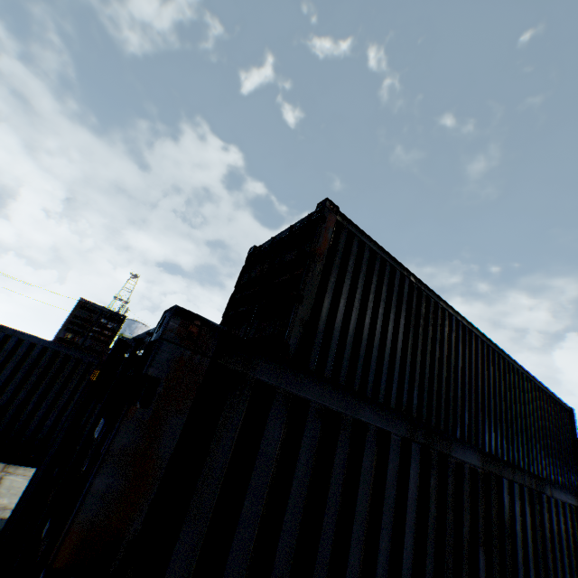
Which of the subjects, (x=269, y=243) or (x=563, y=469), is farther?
(x=563, y=469)

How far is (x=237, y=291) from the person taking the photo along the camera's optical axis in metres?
6.08

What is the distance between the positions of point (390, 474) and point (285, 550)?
3.32 ft

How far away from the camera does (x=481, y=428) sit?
6191 mm

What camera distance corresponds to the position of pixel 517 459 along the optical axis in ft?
22.6

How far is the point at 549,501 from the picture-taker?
12.8ft

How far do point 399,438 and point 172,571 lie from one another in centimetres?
180

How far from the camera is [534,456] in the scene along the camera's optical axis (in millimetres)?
7453

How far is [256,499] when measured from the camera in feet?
5.24

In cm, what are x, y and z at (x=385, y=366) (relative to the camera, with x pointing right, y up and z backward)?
(157, -126, -470)

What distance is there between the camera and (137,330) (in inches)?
2037

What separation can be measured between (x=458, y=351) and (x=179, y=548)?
6427 mm

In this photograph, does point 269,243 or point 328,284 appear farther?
point 269,243

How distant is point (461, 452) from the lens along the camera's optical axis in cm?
286

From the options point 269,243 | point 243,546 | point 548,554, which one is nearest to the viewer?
point 243,546

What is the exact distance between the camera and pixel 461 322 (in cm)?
659

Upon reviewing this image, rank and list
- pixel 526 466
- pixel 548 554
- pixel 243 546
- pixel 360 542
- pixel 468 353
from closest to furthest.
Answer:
pixel 243 546
pixel 360 542
pixel 548 554
pixel 468 353
pixel 526 466

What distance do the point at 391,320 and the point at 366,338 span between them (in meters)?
0.79

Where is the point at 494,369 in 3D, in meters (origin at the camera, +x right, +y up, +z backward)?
(5.06, -1.99, -7.12)

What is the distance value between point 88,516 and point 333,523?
1.43 metres

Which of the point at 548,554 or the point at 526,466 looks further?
the point at 526,466

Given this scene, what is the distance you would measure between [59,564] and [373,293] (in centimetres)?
457

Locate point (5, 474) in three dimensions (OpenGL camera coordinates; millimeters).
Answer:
(-6502, -4262, -6637)
